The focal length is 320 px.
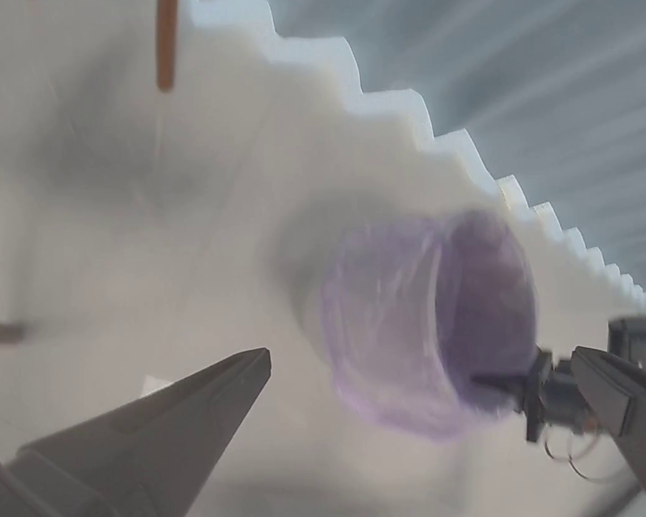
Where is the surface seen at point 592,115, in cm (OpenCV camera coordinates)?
(53.2, -27.6, 45.9)

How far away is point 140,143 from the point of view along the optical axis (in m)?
0.454

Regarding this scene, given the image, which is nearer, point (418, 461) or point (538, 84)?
point (538, 84)

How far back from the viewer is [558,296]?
0.866 meters

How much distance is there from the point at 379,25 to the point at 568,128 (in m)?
0.456

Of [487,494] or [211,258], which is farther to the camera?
[487,494]

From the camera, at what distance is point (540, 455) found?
749 millimetres

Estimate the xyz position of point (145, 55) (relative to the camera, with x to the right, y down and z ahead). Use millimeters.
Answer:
(-313, -309, 458)

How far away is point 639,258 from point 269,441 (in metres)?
1.391

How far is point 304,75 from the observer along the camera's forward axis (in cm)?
58.3

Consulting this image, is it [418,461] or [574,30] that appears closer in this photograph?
[574,30]

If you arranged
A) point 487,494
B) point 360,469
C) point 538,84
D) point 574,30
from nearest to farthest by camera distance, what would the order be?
point 574,30 → point 538,84 → point 360,469 → point 487,494

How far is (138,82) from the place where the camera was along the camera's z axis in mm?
453

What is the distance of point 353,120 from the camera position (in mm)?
622

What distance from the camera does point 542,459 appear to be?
752 mm

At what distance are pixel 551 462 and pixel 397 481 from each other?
596 mm

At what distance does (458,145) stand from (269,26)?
53.4cm

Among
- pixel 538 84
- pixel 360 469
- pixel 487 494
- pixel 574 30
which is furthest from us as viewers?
pixel 487 494

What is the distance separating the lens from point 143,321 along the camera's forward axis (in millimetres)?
444

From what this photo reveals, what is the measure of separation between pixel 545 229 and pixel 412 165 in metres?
0.557

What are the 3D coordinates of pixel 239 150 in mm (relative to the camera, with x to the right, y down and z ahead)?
(-142, -169, 518)

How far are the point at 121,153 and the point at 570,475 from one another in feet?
4.773

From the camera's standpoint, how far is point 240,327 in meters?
0.498
